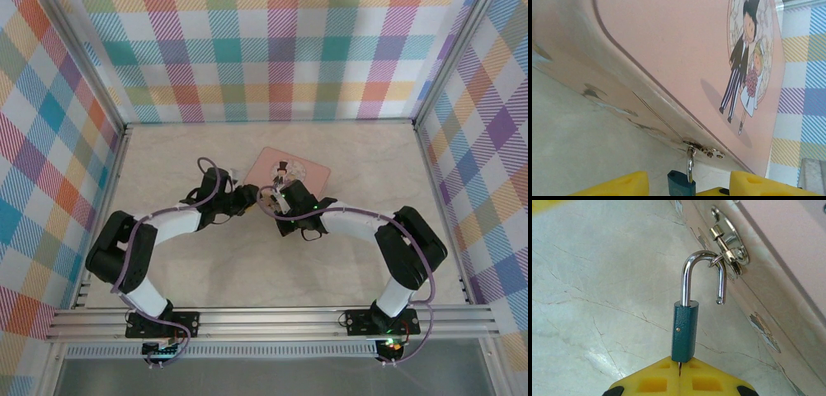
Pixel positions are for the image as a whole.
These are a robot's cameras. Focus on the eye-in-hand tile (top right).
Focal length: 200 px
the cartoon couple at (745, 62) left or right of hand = Right
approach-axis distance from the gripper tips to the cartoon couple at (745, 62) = 8.0 cm
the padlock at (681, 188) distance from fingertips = 6.7 cm
